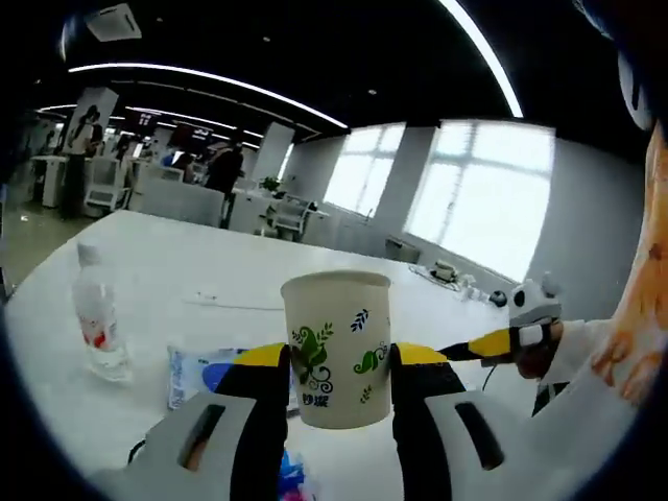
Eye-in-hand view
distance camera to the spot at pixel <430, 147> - 269 centimetres.
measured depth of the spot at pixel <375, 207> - 341 centimetres.
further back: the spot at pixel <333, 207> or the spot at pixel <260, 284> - The spot at pixel <333, 207>.
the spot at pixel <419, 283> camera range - 116 centimetres.
